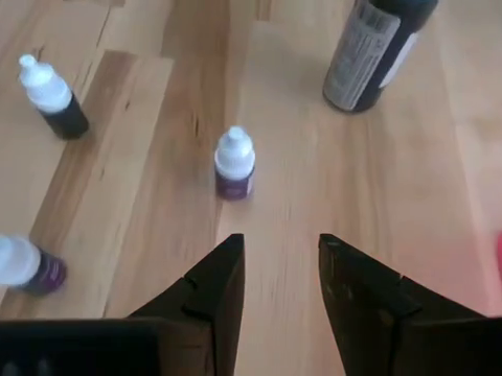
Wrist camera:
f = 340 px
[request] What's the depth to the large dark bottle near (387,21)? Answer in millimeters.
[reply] 149 millimeters
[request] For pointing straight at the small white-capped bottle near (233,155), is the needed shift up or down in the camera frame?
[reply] up
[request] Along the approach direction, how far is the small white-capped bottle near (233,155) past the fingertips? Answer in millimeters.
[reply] 40 millimeters
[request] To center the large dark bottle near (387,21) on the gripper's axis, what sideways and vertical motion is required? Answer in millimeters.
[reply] 49 millimeters right, then 73 millimeters up
